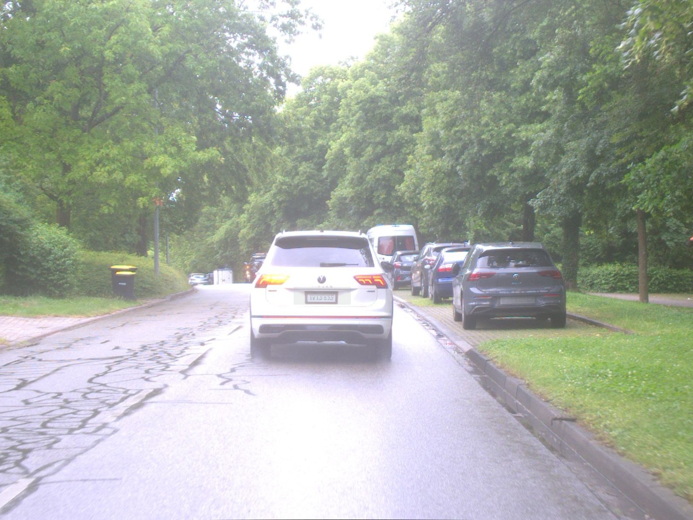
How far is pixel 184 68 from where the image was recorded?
47.7m

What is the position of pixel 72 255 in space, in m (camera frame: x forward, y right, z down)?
(38.09, -7.05, -0.11)

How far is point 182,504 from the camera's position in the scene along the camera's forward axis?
8.57 metres

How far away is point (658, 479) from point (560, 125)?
3534cm

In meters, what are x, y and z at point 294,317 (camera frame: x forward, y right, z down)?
(17.71, -0.62, 0.69)

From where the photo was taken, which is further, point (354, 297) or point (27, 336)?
point (27, 336)

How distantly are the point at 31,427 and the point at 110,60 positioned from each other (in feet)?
131

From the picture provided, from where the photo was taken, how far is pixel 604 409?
11800 millimetres

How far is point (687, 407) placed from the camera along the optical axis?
12.1 m

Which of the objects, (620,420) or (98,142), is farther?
(98,142)

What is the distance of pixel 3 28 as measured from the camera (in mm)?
45347

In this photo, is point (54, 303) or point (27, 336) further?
point (54, 303)

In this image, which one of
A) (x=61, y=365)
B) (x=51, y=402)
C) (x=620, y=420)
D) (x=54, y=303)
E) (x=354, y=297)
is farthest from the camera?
(x=54, y=303)

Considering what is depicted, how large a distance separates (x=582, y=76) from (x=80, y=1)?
14.7m

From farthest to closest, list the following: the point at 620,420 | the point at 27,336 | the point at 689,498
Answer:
the point at 27,336 → the point at 620,420 → the point at 689,498

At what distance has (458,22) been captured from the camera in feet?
87.7

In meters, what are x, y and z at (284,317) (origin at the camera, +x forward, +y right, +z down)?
(17.71, -0.74, 0.69)

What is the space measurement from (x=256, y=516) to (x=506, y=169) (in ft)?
138

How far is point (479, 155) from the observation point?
5092cm

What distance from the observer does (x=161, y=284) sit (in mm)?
48243

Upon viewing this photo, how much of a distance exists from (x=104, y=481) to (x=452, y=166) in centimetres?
4388

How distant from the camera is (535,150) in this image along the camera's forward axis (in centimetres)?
4869

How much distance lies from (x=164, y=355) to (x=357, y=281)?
379 centimetres
